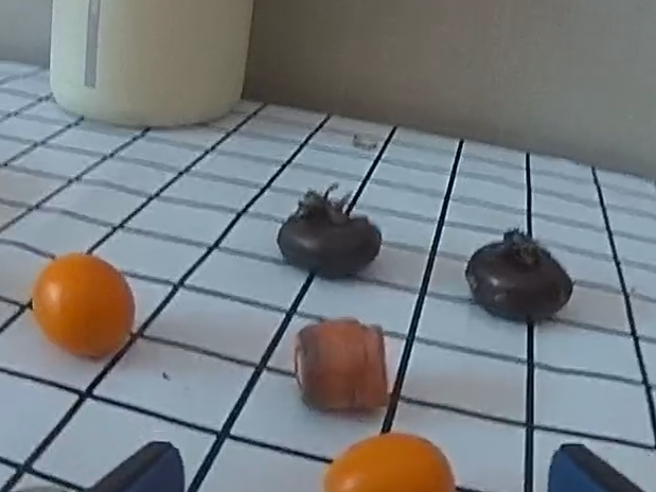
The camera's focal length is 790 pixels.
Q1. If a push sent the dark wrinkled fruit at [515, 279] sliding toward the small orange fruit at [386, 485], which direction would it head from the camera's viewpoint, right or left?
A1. Left

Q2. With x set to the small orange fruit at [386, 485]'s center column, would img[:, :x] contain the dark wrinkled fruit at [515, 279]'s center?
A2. No

